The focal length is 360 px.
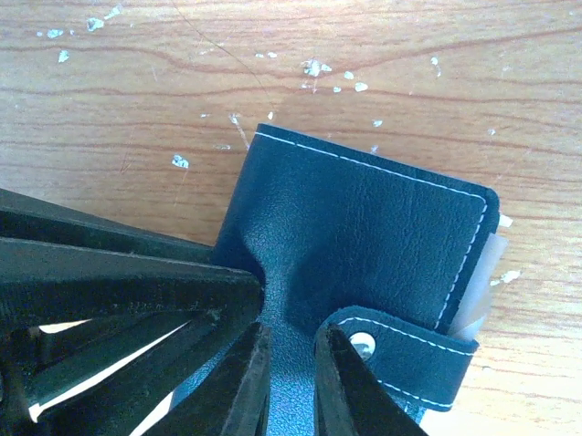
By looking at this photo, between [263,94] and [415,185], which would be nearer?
[415,185]

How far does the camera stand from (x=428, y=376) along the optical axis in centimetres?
9.8

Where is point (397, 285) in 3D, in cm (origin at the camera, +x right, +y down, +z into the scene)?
(3.0, 1.9, 9.9)

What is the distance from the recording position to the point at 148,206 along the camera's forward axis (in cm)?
12.8

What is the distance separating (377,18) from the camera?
0.114 m

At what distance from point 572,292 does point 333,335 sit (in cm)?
8.4

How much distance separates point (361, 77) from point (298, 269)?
0.214ft

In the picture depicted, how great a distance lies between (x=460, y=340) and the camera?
99mm

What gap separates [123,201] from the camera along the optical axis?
129 mm

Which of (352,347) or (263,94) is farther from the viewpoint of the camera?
(263,94)

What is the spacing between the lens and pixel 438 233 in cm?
9.6

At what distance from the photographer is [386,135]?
0.379 feet

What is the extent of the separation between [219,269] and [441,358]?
66mm

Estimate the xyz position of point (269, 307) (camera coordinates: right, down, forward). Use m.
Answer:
(-0.006, 0.027, 0.108)

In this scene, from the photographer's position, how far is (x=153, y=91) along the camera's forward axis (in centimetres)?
12.6

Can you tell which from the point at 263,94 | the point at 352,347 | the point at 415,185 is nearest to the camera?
the point at 352,347

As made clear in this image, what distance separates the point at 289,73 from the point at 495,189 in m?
0.076

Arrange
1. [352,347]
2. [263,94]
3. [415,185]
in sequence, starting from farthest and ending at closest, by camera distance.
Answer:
1. [263,94]
2. [415,185]
3. [352,347]

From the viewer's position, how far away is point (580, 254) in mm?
110

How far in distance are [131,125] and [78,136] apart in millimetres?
22

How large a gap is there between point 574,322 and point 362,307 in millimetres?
70

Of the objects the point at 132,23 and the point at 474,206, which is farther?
the point at 132,23

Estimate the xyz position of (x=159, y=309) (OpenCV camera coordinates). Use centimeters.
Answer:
(-3.1, 2.1, 8.3)
